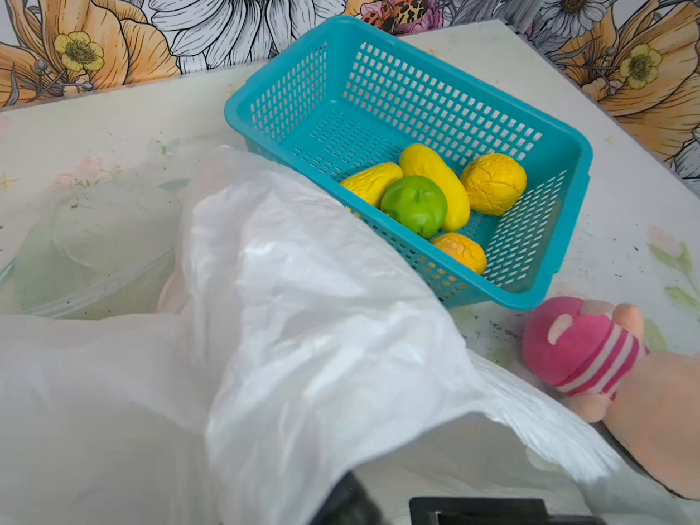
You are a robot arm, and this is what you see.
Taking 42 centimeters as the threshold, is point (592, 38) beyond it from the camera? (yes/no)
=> yes
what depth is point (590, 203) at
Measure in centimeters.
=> 61.1
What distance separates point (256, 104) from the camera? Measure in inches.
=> 16.4
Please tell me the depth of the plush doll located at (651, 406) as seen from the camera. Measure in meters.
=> 0.398
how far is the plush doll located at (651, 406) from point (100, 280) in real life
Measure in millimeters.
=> 530
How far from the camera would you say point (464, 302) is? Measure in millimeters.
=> 432
